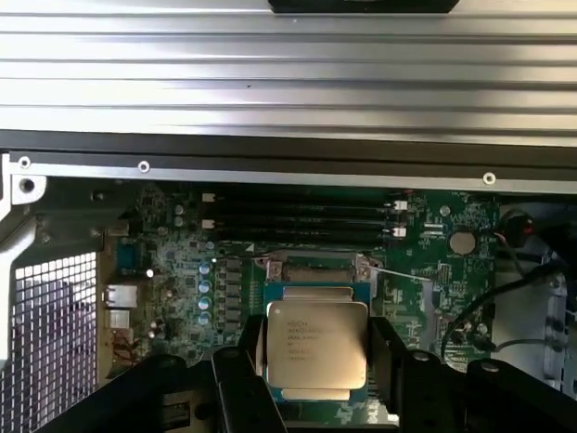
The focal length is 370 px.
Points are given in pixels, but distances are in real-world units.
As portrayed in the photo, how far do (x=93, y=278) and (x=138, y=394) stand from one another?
21.0 cm

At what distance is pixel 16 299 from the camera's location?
0.574ft

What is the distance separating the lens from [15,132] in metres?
0.150

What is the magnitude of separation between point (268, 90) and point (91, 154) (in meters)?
0.077

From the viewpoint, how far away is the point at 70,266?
236mm

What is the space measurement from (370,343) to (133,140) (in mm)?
123

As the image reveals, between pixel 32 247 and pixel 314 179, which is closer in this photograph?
pixel 314 179

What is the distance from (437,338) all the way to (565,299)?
4.46 inches

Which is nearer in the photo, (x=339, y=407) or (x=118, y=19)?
(x=118, y=19)

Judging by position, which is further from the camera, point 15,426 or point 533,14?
point 15,426

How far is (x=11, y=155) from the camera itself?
15.1 centimetres

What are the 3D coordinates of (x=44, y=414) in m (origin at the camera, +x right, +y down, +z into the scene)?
(-0.142, 0.115, 0.208)

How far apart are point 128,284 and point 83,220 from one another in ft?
0.275

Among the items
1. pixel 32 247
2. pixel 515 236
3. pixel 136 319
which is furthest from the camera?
pixel 136 319

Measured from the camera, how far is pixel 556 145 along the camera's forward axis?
0.466 ft

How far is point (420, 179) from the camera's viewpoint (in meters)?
0.145

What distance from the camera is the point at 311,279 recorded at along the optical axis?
292 millimetres

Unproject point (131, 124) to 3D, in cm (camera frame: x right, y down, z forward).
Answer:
(-6.4, -3.7, 14.8)

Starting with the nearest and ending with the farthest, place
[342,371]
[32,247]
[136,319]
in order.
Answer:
[342,371], [32,247], [136,319]

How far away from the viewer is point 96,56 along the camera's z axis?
147 millimetres

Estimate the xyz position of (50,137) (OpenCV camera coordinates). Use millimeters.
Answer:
(-98, -33, 149)

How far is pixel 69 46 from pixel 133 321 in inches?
8.22

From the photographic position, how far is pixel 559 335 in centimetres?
30.3
